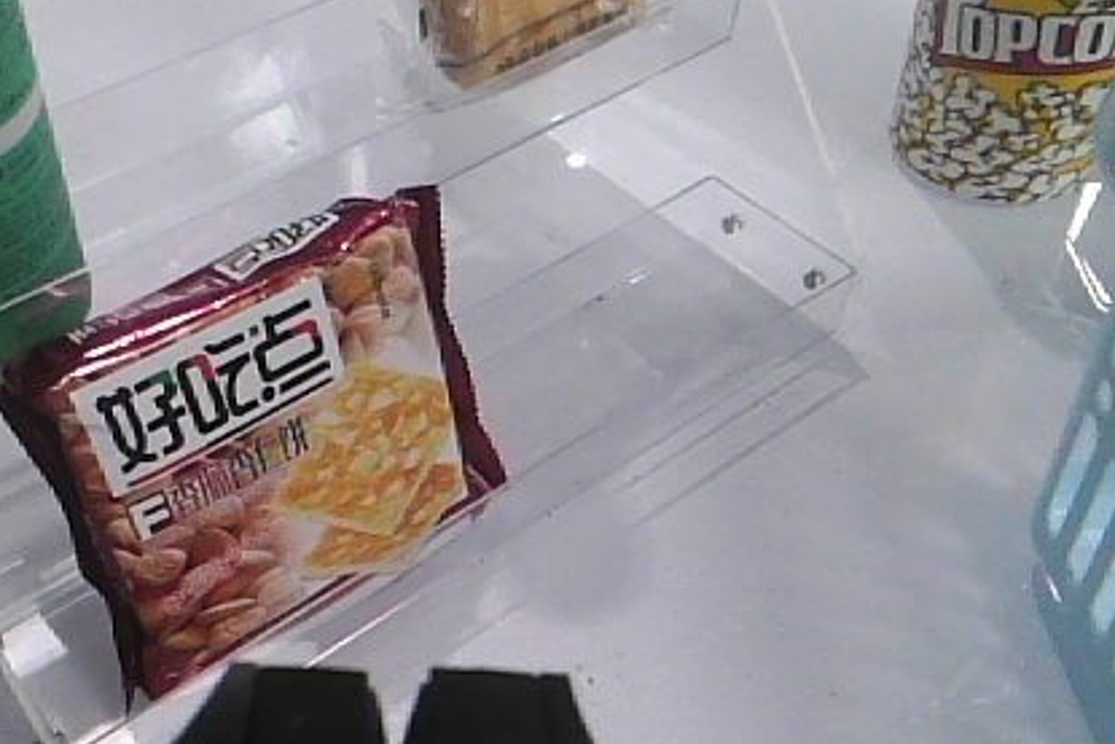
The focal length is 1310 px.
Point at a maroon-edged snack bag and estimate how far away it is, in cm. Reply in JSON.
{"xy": [256, 436], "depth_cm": 38.6}
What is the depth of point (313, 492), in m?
0.408
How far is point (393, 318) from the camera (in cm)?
40.1
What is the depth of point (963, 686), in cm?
42.8
